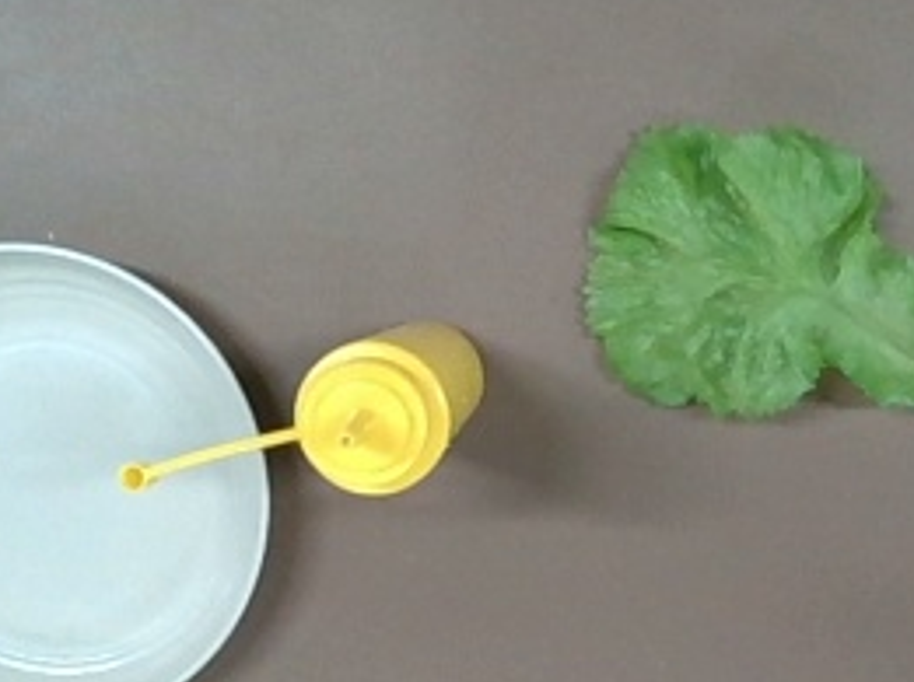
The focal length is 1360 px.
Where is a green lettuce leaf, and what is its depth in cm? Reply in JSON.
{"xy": [772, 278], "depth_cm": 52.8}
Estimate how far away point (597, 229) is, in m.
0.534
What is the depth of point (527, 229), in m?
0.543
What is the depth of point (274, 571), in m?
0.570
